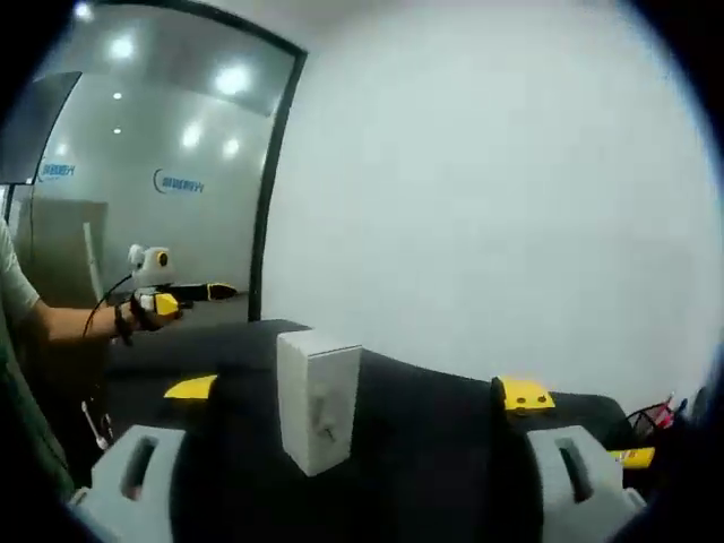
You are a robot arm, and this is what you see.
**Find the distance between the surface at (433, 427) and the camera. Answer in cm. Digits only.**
32.9

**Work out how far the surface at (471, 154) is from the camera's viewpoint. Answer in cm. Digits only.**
53.1

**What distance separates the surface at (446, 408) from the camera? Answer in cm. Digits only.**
38.5

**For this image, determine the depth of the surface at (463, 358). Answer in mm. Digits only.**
539

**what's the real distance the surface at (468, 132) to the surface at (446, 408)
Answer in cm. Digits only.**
67.5

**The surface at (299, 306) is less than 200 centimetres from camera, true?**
Yes.

